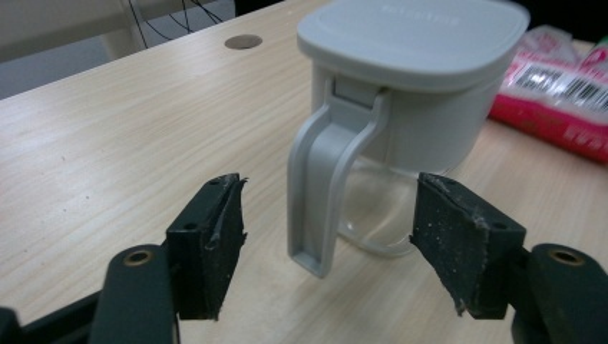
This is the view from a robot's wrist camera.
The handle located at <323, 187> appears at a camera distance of 110 mm.
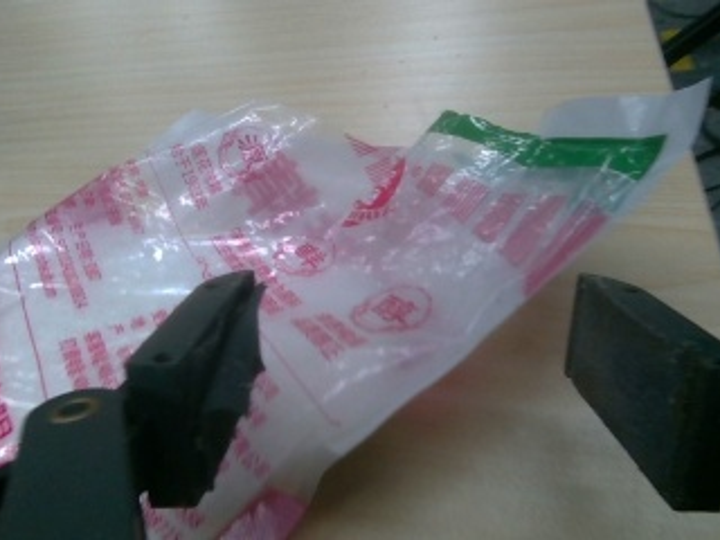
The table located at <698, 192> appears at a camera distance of 160 mm.
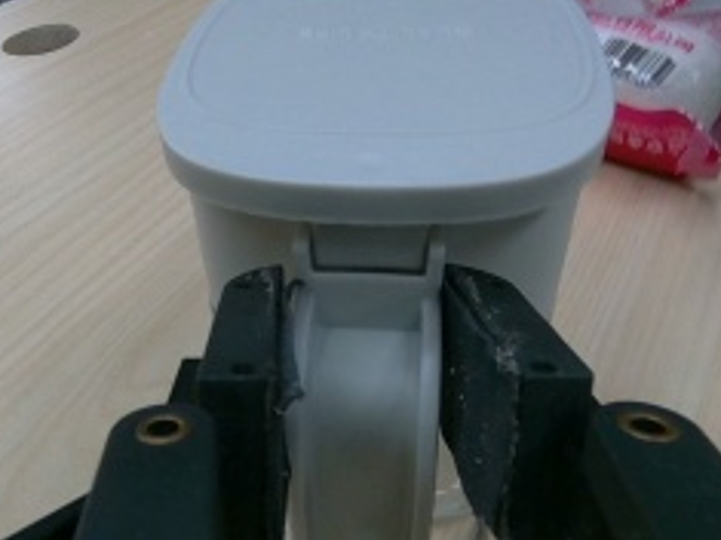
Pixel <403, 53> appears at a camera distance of 103 mm.
